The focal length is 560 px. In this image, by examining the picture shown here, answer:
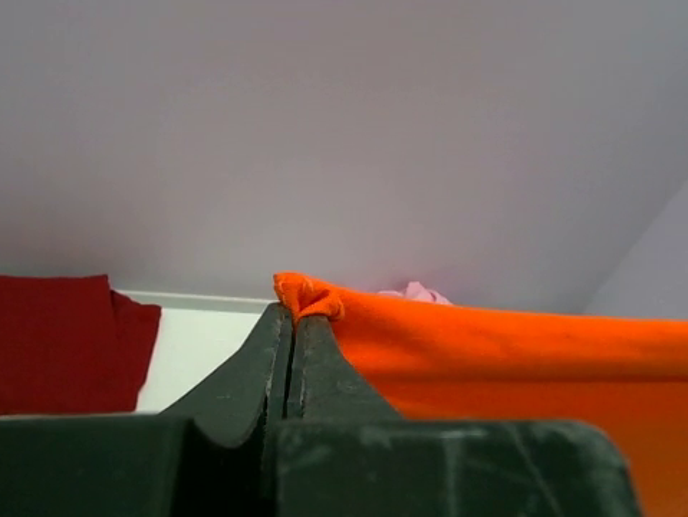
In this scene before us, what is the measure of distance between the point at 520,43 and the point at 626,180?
35.5 cm

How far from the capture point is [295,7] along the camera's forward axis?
64.7cm

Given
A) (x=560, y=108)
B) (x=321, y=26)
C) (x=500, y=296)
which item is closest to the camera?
(x=321, y=26)

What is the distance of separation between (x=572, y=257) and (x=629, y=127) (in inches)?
10.73

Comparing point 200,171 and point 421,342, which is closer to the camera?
point 421,342

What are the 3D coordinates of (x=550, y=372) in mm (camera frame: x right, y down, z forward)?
(69, 38, 189)

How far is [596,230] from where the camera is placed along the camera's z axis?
3.357ft

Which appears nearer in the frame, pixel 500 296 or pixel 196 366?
pixel 196 366

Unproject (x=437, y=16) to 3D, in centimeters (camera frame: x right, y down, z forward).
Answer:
(11.4, -29.8, 69.1)

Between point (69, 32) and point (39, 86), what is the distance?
7.9 cm

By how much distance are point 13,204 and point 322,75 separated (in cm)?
44.7

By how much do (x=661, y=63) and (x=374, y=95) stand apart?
0.42m

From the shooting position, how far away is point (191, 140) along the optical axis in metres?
0.73

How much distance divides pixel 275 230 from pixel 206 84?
10.09 inches

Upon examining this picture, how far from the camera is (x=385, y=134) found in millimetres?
790

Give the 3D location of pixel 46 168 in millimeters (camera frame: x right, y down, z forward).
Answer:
(-386, -116, 711)

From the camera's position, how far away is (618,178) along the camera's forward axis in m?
0.94

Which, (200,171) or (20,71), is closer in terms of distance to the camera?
(20,71)

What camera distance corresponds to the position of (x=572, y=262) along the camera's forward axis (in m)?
1.07

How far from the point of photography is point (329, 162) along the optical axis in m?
0.80

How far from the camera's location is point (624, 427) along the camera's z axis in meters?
0.21

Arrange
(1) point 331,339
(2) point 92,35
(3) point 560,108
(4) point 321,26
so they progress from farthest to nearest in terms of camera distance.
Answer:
1. (3) point 560,108
2. (4) point 321,26
3. (2) point 92,35
4. (1) point 331,339

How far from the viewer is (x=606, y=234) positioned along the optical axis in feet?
3.40
